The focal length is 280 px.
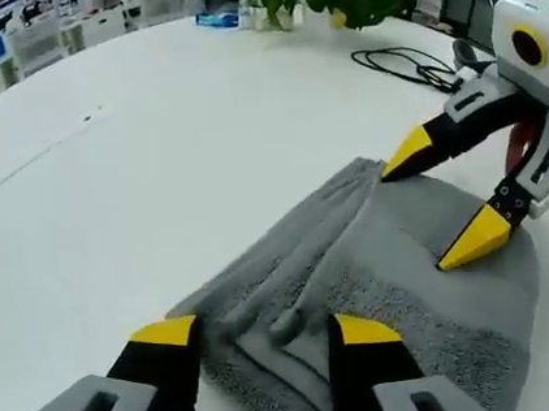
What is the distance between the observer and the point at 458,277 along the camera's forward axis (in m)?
0.141

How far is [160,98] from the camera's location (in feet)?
1.109

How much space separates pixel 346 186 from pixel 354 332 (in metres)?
0.122

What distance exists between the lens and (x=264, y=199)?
21.5cm

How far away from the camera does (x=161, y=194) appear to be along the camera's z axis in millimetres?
215

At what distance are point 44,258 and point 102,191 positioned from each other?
3.22 inches

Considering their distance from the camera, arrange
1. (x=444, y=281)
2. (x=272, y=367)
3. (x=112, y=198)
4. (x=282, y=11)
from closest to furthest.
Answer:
1. (x=272, y=367)
2. (x=444, y=281)
3. (x=112, y=198)
4. (x=282, y=11)

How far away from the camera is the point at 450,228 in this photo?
16.5 centimetres

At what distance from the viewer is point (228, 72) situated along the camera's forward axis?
0.400 metres

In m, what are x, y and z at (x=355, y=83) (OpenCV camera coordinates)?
(0.127, -0.188, 0.387)

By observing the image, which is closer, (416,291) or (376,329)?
(376,329)

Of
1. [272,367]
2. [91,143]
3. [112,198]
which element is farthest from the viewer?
[91,143]

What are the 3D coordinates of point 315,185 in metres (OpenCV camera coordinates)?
(0.034, -0.017, 0.227)

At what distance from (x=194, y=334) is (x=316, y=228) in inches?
4.02

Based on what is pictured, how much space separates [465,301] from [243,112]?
0.285m

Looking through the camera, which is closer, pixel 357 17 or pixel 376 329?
pixel 376 329

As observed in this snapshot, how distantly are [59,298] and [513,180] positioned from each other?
1.020ft

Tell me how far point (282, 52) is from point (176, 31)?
41.3cm

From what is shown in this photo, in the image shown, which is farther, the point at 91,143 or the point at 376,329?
the point at 91,143

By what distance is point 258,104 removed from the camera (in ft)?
1.053

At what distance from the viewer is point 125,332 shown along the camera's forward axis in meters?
0.137

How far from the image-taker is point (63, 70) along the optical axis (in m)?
0.499

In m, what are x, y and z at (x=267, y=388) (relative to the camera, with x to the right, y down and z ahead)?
(-0.004, 0.089, 0.113)
